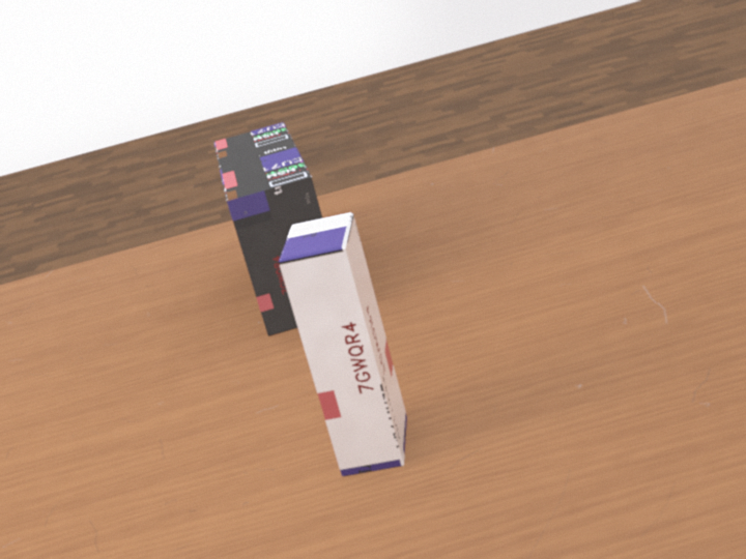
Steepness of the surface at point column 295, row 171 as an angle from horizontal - 0°
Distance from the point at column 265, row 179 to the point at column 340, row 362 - 18 cm
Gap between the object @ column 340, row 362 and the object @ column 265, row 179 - 12 cm
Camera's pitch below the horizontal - 21°
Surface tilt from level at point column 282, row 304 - 90°
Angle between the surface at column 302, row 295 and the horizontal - 90°
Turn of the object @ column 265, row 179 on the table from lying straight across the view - 80°
